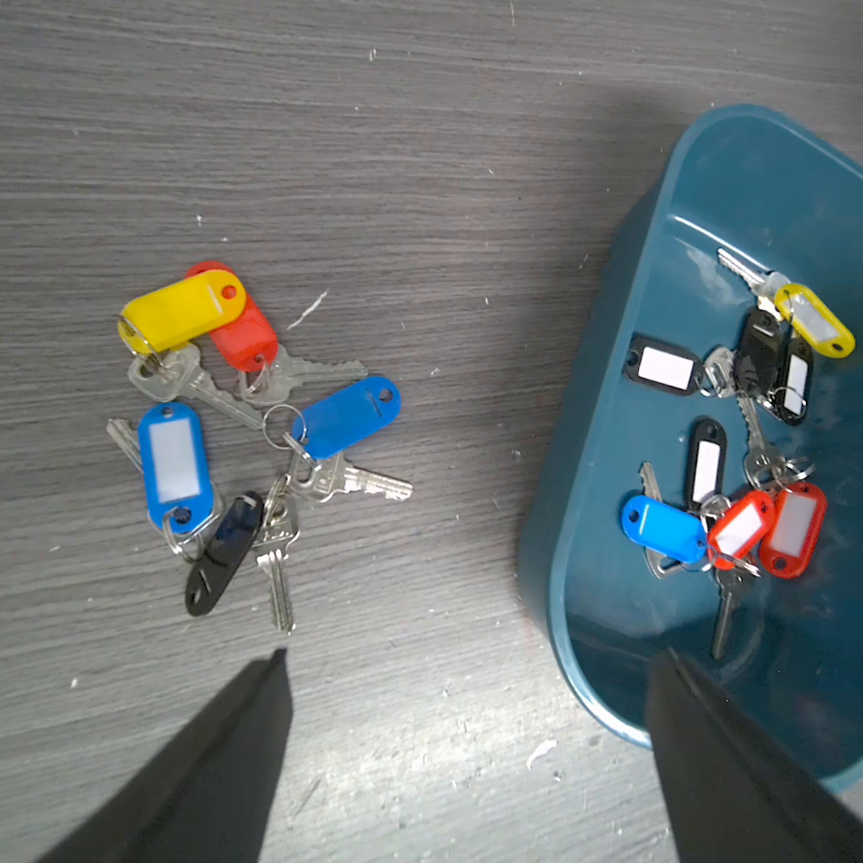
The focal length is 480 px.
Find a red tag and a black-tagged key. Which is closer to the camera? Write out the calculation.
Red tag: pixel (790, 544), depth ≈ 24.6 cm
Black-tagged key: pixel (224, 552), depth ≈ 18.3 cm
Comparison: 18.3 < 24.6
Answer: black-tagged key
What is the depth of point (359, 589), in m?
0.207
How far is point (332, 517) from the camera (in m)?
0.208
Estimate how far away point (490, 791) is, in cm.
21.2
